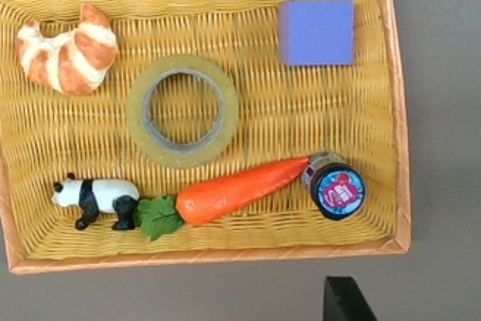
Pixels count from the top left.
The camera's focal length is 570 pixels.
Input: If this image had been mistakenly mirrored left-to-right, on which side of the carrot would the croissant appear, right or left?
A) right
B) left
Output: A
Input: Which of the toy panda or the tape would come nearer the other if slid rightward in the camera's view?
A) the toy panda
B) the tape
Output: A
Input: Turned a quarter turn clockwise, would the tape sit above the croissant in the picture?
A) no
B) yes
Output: A
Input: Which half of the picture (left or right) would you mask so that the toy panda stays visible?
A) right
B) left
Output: A
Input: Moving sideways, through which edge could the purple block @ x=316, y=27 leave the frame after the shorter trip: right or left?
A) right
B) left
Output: A
